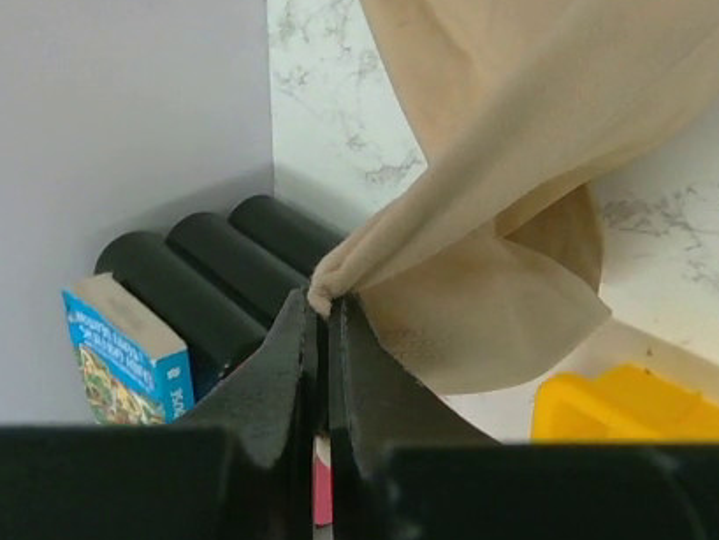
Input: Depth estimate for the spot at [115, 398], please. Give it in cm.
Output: The camera is 49.2 centimeters from the spot at [115, 398].
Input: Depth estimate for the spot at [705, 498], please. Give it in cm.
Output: The camera is 3.4 centimeters from the spot at [705, 498].
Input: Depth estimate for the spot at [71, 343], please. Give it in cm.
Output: The camera is 55.8 centimeters from the spot at [71, 343].
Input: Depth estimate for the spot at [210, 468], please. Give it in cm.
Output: The camera is 3.6 centimeters from the spot at [210, 468].
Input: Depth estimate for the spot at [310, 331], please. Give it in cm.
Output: The camera is 11.8 centimeters from the spot at [310, 331].
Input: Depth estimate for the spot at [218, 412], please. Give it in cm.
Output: The camera is 8.3 centimeters from the spot at [218, 412].
